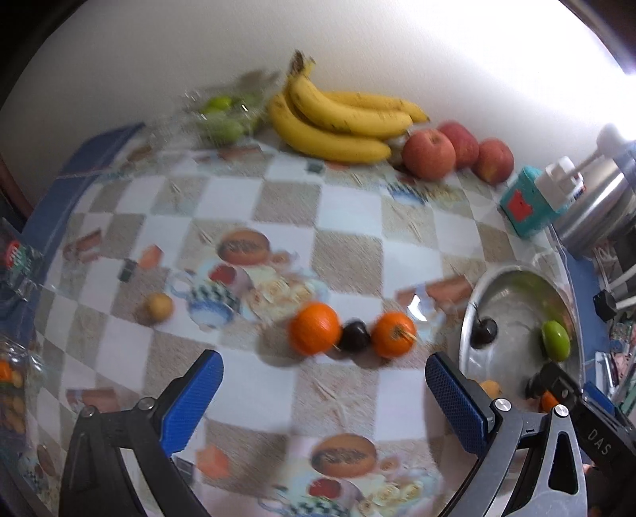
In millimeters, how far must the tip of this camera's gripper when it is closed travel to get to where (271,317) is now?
82

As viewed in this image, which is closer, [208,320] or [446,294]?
[208,320]

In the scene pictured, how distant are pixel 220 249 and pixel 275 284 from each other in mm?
68

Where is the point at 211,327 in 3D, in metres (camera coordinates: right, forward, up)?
(-0.094, 0.191, -0.041)

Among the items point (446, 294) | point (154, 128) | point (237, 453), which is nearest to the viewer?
point (237, 453)

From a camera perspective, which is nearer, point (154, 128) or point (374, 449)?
point (374, 449)

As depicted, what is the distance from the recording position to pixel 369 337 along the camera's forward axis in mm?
184

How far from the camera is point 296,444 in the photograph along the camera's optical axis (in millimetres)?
158

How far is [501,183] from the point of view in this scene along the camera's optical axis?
0.31 m

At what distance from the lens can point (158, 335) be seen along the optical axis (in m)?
0.18

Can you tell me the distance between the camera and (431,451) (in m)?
0.16

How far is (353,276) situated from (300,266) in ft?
0.16

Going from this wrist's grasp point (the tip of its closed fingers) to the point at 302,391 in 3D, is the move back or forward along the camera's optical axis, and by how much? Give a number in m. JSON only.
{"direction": "forward", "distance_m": 0.046}

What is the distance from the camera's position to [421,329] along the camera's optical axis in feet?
0.68

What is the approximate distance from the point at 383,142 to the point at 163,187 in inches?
11.65

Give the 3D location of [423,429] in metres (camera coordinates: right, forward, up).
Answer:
(0.086, 0.168, -0.128)

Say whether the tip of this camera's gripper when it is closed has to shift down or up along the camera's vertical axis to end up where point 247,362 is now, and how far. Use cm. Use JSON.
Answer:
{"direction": "down", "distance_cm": 3.1}

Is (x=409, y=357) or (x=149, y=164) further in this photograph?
(x=149, y=164)

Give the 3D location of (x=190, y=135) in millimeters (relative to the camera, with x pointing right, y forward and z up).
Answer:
(-212, 302, 234)

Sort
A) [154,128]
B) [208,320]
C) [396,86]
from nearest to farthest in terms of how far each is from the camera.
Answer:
[208,320], [154,128], [396,86]

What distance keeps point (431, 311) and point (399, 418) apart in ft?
0.34

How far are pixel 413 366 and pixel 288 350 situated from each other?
10.8 centimetres

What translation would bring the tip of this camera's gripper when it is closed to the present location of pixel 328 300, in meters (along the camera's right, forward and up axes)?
(0.006, 0.081, 0.017)

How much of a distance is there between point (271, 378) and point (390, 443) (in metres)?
0.11

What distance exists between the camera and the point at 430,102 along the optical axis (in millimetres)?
298

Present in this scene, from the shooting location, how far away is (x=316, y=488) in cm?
14.1

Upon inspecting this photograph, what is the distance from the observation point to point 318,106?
0.792 feet
